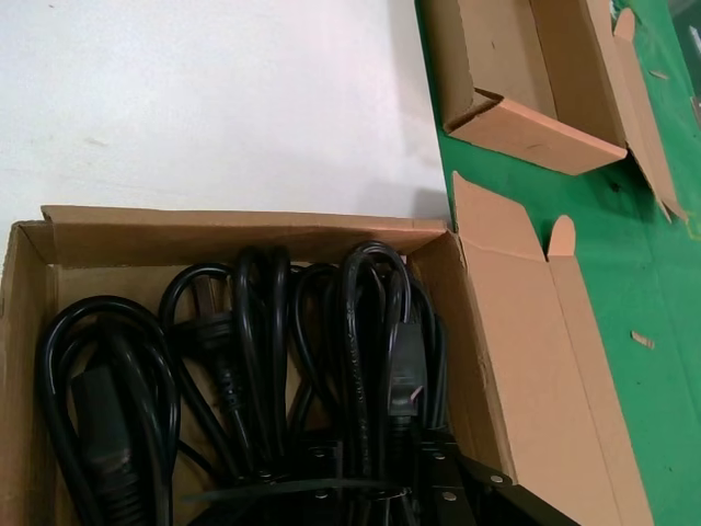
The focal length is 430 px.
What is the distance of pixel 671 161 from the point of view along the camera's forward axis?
0.565 m

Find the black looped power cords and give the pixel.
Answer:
(363,352)

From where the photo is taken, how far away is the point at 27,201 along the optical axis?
0.577 ft

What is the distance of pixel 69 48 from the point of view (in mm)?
200

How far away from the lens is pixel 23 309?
0.135 meters

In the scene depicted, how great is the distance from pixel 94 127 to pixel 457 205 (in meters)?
0.188

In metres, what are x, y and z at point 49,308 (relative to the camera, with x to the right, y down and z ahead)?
(-0.115, 0.016, 0.161)

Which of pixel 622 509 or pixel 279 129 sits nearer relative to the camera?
pixel 279 129

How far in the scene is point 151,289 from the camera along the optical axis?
187mm

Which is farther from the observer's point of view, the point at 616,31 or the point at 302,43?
the point at 616,31

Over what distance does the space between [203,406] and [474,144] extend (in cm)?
28.7

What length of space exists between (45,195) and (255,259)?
9.2cm

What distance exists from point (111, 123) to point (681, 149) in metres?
0.699

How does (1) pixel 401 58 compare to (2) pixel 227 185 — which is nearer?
(2) pixel 227 185

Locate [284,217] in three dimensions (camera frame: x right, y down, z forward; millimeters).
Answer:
(-27, -19, 171)

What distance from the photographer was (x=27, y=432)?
13.0 centimetres

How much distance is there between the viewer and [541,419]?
294mm

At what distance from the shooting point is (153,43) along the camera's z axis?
223mm
